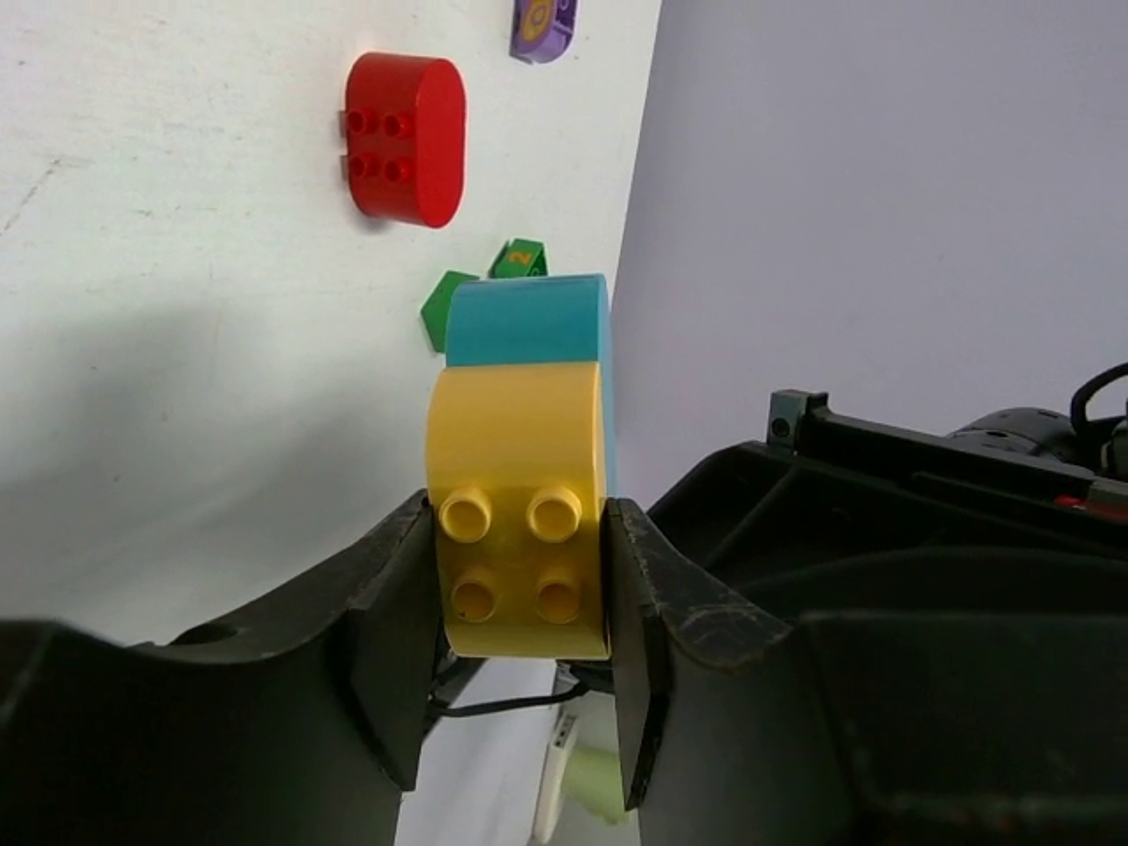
The real-world width of the red block near (406, 101) is close to 46 mm.
Checking the yellow block near (515, 430) against the red block near (406, 101), the farther from the camera turns out to be the red block.
The physical width of the yellow block near (515, 430) comes out to 31 mm.
